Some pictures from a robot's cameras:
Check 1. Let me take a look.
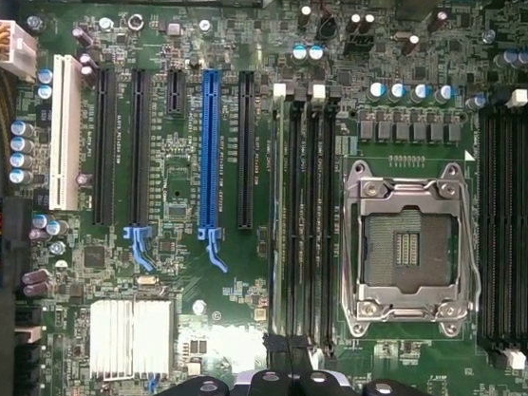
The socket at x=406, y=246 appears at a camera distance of 22 cm.
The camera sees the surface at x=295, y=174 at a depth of 22 cm.
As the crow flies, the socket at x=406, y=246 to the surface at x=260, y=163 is 10 cm.
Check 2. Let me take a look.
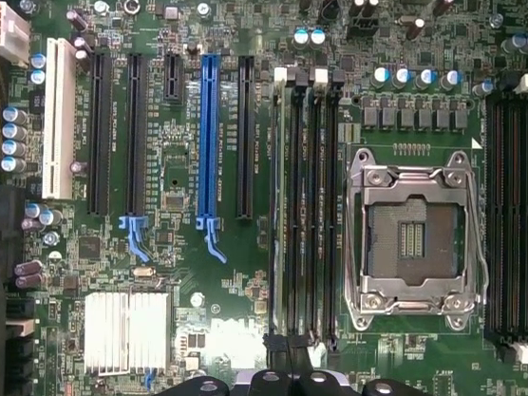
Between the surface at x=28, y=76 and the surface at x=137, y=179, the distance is 9 cm.
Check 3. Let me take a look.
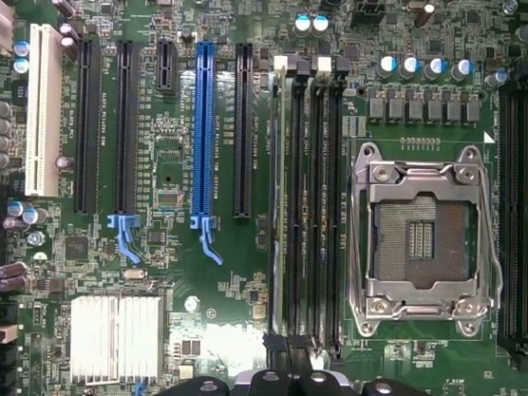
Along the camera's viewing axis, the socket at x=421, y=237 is 20 cm out.
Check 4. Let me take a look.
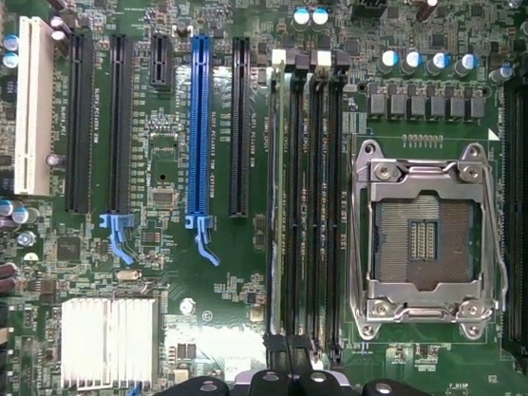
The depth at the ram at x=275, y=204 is 19 cm.
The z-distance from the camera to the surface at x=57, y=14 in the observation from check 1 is 23 cm.
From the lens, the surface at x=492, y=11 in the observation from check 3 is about 21 cm away.
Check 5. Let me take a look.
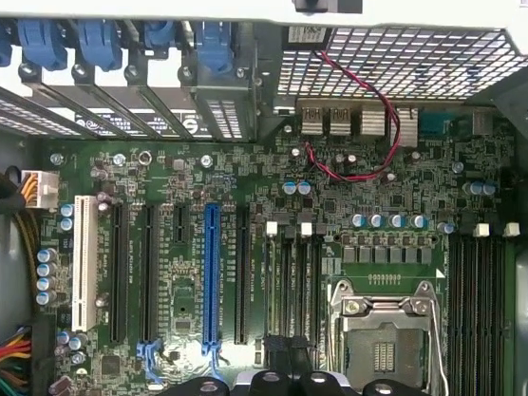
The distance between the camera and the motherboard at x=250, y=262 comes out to 25 cm.
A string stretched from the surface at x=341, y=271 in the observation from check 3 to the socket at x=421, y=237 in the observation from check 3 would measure 5 cm.
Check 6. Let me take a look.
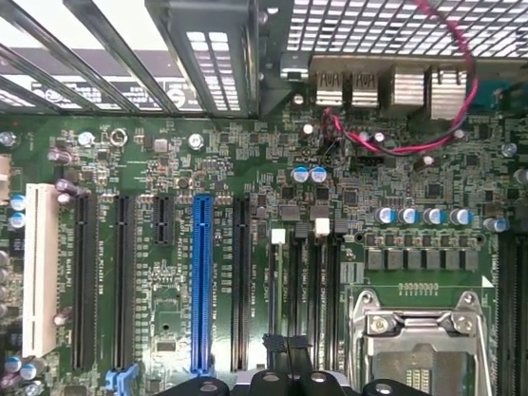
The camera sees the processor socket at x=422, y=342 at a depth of 19 cm.
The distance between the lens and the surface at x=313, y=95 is 20 cm.
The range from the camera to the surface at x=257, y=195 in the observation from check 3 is 20 cm.
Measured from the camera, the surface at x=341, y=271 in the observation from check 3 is 20 cm away.
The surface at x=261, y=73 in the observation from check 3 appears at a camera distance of 21 cm.
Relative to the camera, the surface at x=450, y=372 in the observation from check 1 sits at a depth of 22 cm.
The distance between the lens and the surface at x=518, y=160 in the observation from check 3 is 20 cm.
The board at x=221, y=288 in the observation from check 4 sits 19 cm from the camera.
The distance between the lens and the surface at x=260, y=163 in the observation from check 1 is 22 cm.
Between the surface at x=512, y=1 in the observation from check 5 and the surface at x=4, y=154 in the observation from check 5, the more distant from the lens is the surface at x=4, y=154 in the observation from check 5.
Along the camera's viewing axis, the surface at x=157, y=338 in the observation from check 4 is 19 cm out.
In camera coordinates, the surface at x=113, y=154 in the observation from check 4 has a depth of 19 cm.
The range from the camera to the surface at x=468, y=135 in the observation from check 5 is 24 cm.
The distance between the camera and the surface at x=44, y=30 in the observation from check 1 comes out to 23 cm.
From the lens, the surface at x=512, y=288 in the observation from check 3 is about 20 cm away.
